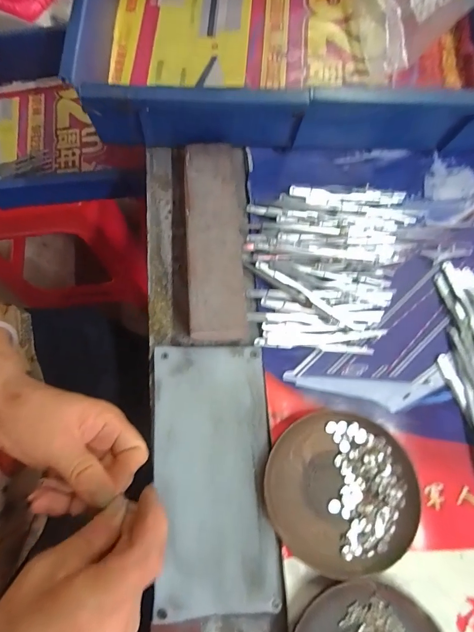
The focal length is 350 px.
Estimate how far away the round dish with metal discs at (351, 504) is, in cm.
27.3
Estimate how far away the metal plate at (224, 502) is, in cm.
28.1
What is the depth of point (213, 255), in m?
0.305
